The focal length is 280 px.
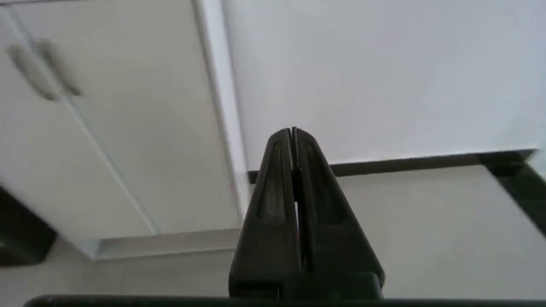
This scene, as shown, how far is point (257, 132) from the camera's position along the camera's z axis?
986 millimetres

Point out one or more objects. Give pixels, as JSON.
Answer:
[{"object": "black skirting", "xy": [409, 162]}]

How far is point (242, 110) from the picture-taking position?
915 mm

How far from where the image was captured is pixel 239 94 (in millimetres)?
869

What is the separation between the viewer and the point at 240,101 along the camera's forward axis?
886 mm
